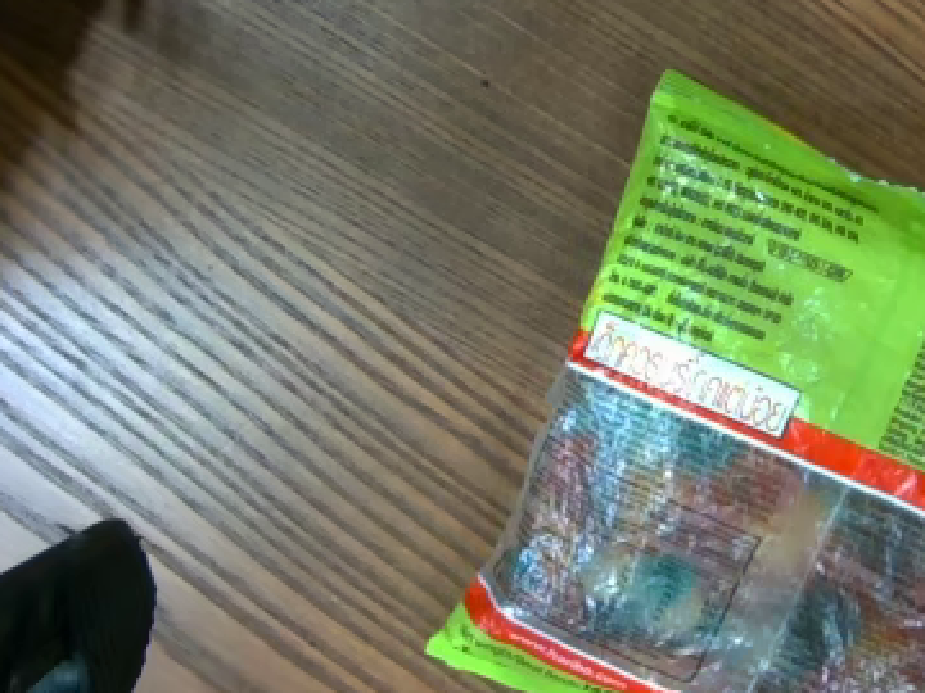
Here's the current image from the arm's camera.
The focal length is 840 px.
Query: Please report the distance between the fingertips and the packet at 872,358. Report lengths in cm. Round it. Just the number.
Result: 12
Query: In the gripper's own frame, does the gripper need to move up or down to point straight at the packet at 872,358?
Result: down
